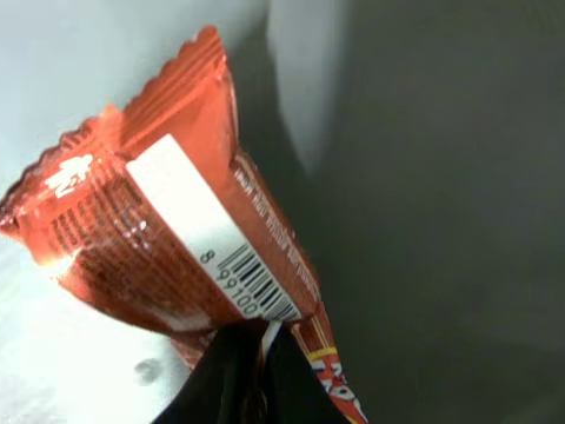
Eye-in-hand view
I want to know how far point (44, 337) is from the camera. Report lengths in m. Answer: About 0.090 meters.
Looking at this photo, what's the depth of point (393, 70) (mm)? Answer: About 94 millimeters.
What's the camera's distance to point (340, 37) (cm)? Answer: About 9.1 centimeters.
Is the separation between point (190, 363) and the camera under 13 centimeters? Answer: Yes.
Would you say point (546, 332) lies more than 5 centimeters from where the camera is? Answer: Yes.
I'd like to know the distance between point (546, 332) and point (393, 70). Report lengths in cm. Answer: About 8.2 centimeters.
